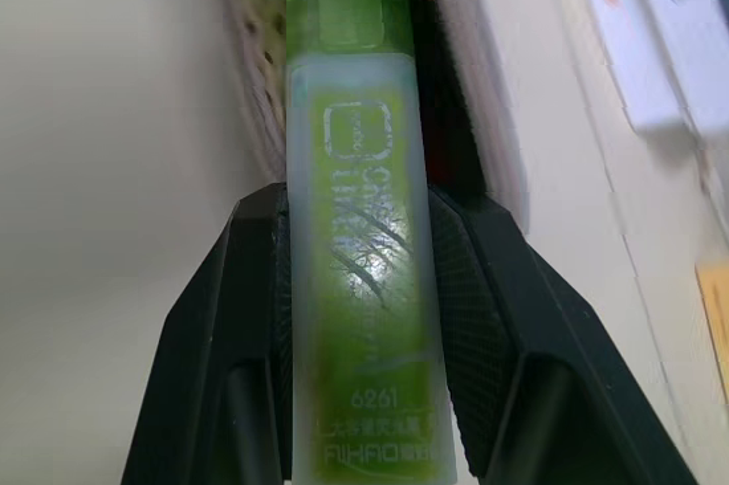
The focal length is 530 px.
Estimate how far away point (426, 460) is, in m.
0.074
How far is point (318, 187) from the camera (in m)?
0.085
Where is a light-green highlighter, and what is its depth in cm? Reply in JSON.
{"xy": [353, 252], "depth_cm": 8.1}
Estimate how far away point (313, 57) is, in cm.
9.2
